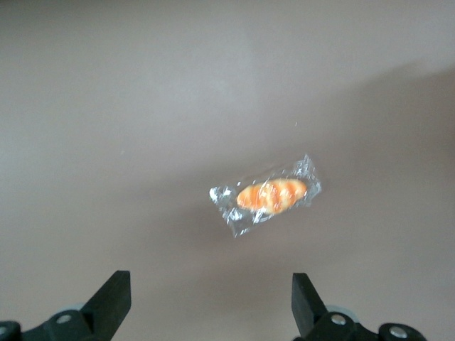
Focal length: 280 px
To center the gripper on the roll, go left or right?
A) right B) left
A
How far away does the roll sit from the point where this was shot?
A) 5.7 centimeters B) 52.9 centimeters C) 11.9 centimeters D) 25.1 centimeters
B
